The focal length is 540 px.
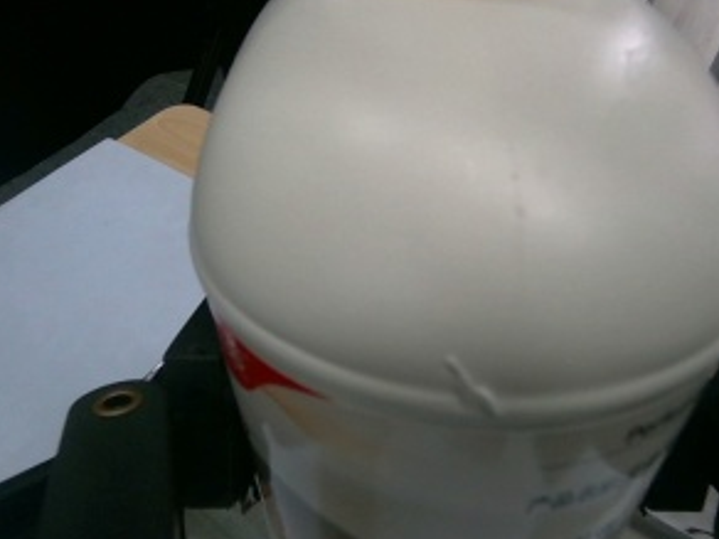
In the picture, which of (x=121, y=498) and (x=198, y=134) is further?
(x=198, y=134)

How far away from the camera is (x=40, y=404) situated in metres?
0.302

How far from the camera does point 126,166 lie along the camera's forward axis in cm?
43.3

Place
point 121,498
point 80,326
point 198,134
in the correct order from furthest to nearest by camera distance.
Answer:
point 198,134 → point 80,326 → point 121,498

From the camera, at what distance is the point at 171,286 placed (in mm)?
354

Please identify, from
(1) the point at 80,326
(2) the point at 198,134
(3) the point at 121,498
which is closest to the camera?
(3) the point at 121,498

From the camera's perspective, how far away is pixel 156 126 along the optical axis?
48.8cm

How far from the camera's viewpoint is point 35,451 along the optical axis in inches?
11.18

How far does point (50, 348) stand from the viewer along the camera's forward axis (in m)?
0.325

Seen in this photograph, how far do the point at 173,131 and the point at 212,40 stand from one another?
101.9 cm

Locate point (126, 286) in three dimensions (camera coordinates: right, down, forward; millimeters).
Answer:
(-152, 11, 354)

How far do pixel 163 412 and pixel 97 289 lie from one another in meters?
0.321

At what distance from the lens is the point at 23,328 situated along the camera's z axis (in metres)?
0.335

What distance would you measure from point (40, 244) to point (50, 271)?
0.030 meters

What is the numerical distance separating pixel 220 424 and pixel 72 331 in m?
0.300

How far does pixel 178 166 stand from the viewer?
44.5 cm

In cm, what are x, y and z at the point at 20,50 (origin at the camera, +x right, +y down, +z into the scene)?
(-62.7, -40.7, 100.0)

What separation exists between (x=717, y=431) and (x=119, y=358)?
1.030 feet

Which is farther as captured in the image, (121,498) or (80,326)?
(80,326)

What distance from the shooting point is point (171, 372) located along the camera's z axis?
75 mm

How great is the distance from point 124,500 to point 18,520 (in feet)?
0.067

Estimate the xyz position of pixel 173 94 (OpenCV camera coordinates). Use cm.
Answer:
(-49.8, -46.9, 144.2)
